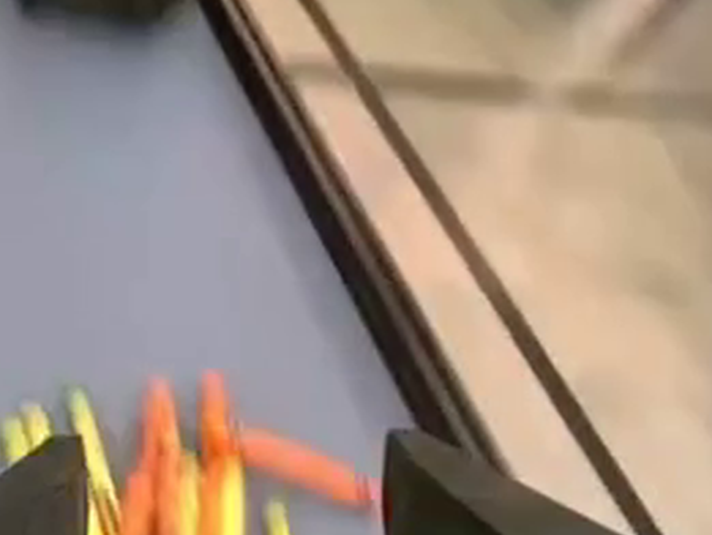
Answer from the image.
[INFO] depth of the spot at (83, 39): 47.5cm.
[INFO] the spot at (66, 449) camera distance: 9.2cm.
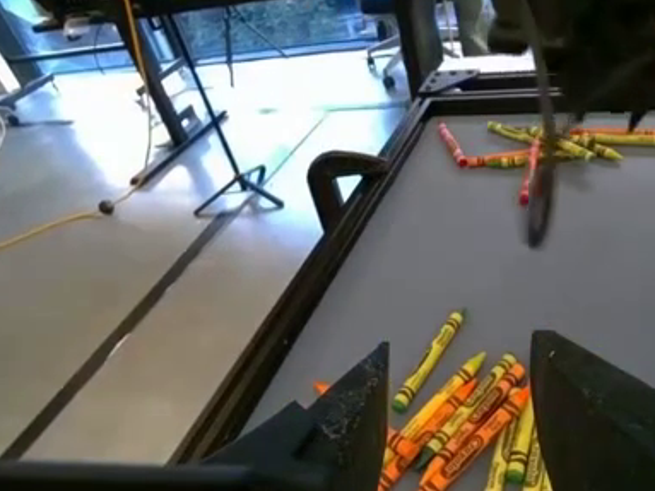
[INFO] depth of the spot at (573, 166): 46.9cm.
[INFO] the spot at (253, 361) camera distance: 36.9cm.
